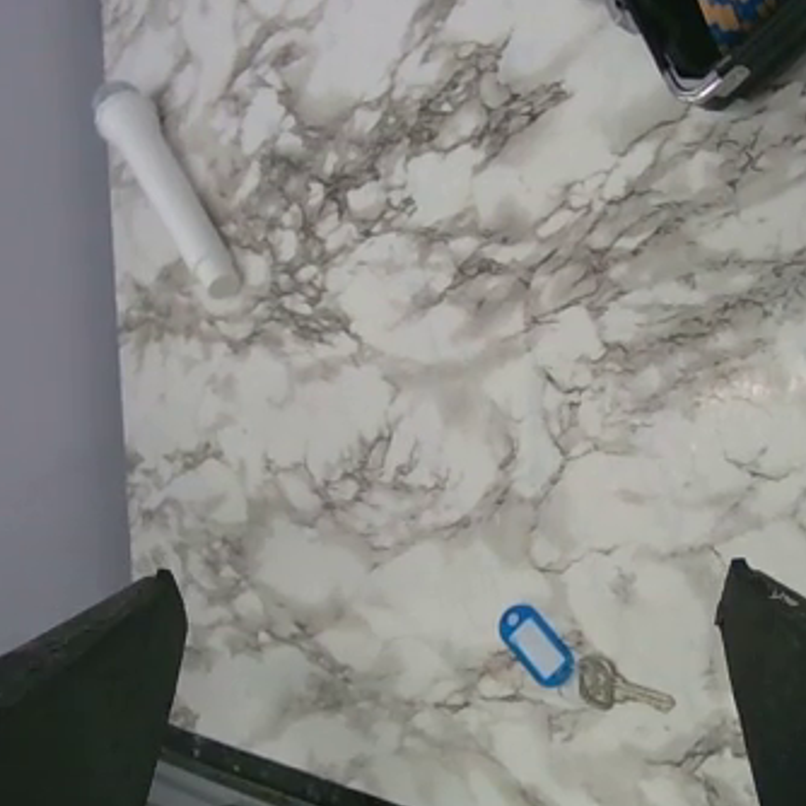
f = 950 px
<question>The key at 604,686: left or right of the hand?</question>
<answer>right</answer>
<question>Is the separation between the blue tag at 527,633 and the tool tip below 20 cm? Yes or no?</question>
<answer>no</answer>
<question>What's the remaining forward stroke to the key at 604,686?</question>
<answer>129 mm</answer>
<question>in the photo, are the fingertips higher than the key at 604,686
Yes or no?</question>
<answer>yes</answer>
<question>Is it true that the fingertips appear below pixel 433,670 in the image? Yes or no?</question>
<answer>no</answer>
